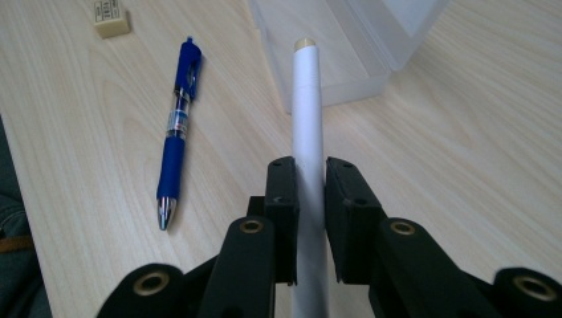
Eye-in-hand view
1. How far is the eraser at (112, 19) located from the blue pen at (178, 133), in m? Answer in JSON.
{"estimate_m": 0.128}
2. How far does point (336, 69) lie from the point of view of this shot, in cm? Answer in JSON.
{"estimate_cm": 21.2}
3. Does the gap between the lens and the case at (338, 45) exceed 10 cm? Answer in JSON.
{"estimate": true}
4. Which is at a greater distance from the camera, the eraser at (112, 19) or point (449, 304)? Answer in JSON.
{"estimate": "eraser at (112, 19)"}
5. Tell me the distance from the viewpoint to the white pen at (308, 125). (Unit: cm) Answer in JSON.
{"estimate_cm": 9.2}
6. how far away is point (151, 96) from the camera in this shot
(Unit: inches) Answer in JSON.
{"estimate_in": 7.9}
